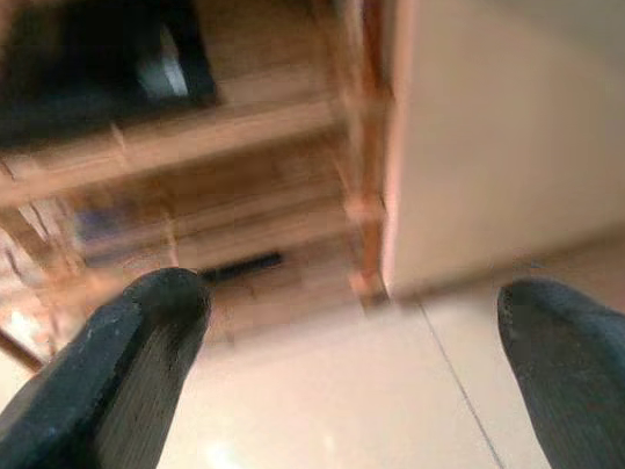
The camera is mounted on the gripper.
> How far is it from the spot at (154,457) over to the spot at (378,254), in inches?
29.8 in
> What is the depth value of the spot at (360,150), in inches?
25.0 in
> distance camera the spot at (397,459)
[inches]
28.6 in
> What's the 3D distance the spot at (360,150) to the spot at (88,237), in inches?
19.7 in
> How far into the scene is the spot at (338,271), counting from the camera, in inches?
35.6 in
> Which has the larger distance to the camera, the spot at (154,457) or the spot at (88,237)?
the spot at (88,237)
